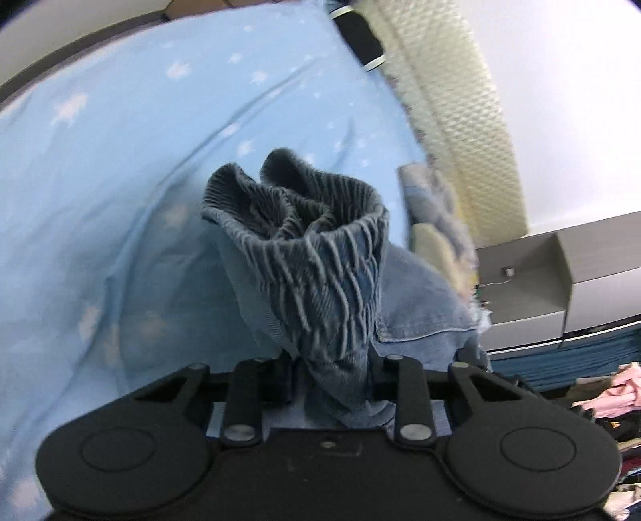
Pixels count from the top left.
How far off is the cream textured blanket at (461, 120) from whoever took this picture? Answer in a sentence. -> In camera coordinates, the cream textured blanket at (461, 120) has a depth of 132 cm.
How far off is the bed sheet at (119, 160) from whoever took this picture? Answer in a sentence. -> In camera coordinates, the bed sheet at (119, 160) has a depth of 22 cm.
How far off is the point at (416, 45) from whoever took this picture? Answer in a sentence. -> In camera coordinates, the point at (416, 45) has a depth of 107 cm.
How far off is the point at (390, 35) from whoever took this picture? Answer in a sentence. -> In camera coordinates, the point at (390, 35) has a depth of 105 cm.
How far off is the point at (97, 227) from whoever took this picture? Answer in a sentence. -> In camera coordinates, the point at (97, 227) has a depth of 20 cm.
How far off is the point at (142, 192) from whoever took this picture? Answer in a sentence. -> In camera coordinates, the point at (142, 192) has a depth of 24 cm.
